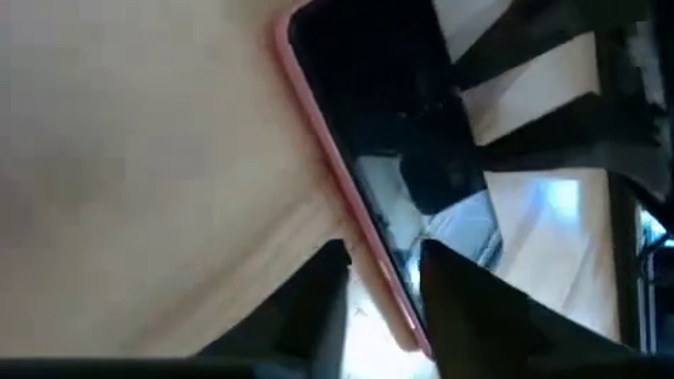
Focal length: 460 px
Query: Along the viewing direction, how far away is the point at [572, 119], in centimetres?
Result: 19.8 centimetres.
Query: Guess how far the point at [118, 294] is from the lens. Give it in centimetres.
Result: It's about 9.4 centimetres away.
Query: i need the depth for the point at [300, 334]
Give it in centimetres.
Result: 6.4 centimetres or so.
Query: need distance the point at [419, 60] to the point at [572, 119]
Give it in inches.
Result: Roughly 3.2 inches.
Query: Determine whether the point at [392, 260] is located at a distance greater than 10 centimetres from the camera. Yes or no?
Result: yes
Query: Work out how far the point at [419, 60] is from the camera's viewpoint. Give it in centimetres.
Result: It's roughly 16.3 centimetres from the lens.
